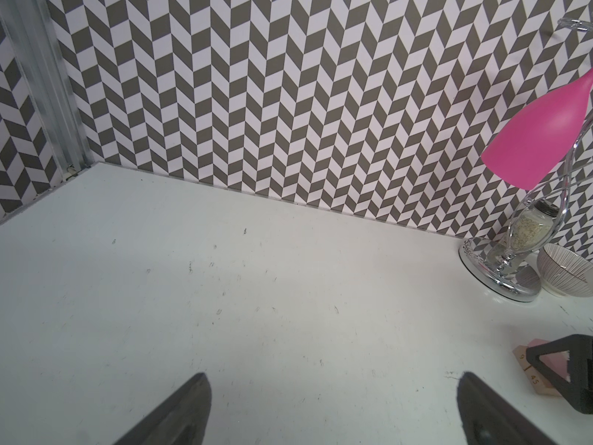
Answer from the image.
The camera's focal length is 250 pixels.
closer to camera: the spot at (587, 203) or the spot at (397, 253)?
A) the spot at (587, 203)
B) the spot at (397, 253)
B)
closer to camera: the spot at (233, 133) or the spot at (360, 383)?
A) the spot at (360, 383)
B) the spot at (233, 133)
A)
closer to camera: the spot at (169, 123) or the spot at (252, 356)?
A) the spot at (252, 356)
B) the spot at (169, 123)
A)
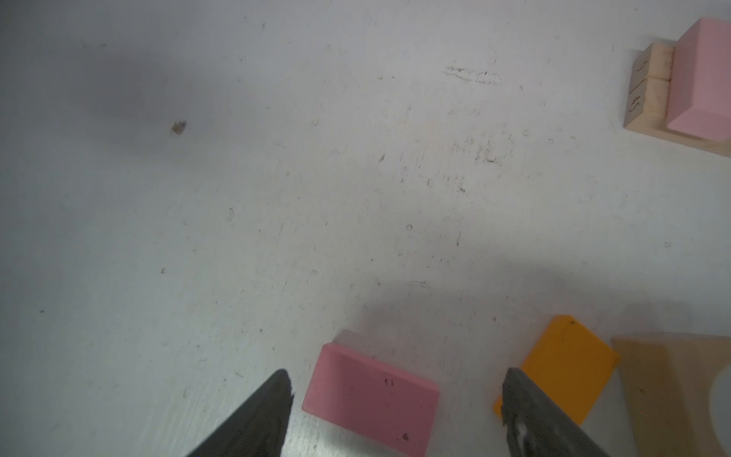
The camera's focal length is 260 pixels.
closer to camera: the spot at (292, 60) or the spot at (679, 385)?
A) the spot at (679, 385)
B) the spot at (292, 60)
A)
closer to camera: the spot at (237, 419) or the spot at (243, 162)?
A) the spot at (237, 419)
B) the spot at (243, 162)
A)
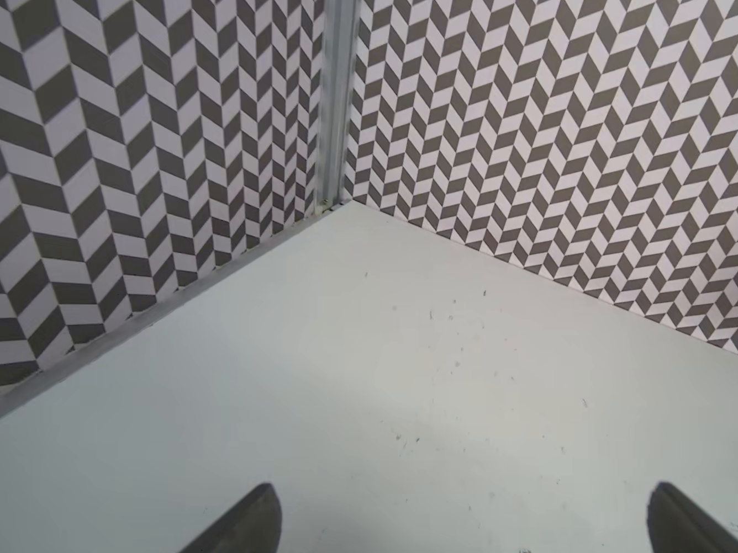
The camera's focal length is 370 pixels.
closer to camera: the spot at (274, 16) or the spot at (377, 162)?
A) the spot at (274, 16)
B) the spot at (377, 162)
A)
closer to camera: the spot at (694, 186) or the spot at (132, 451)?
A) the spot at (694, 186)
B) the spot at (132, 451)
B)
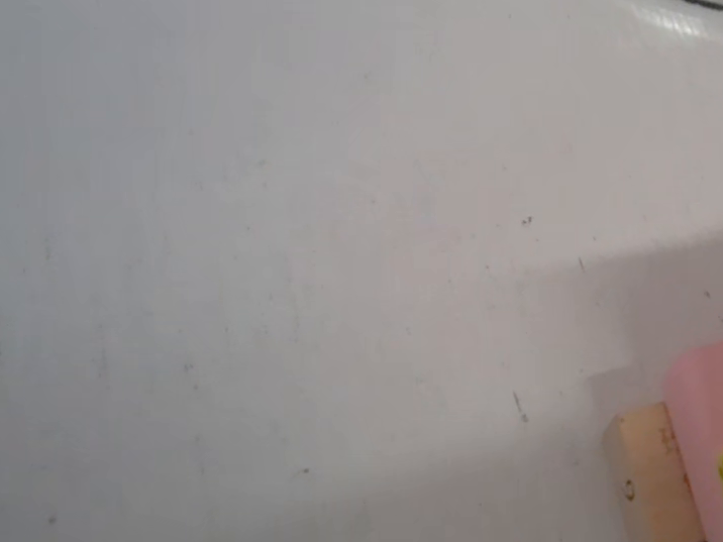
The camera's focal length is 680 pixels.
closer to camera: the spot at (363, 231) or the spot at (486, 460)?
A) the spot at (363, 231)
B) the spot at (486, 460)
B)
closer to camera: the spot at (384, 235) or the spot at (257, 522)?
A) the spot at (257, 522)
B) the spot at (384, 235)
A)
